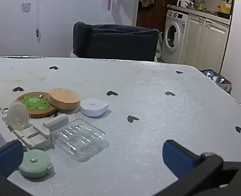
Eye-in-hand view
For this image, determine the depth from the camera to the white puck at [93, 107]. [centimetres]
Its depth is about 43.3 centimetres.
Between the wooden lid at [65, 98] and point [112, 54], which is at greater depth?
I'd go with point [112, 54].
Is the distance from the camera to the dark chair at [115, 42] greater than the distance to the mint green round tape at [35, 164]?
Yes.
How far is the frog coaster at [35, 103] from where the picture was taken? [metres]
Maybe 0.431 metres.
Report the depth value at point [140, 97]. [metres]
0.534 metres.
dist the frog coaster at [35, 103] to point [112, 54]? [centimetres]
Somewhere around 53.4 centimetres.
